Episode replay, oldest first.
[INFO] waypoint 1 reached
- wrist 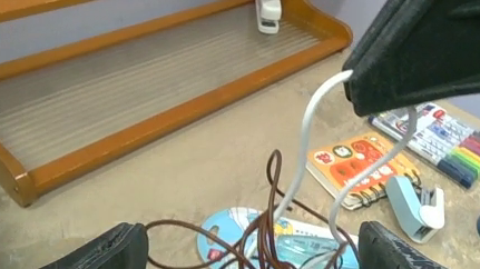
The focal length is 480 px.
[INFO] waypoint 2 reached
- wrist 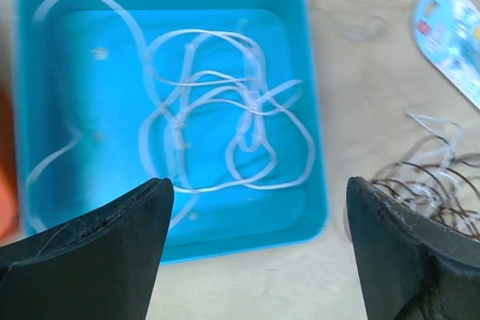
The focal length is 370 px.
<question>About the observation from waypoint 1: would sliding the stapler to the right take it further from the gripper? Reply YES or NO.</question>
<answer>YES.</answer>
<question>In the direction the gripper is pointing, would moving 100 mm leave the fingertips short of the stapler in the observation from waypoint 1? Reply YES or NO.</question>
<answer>YES.</answer>
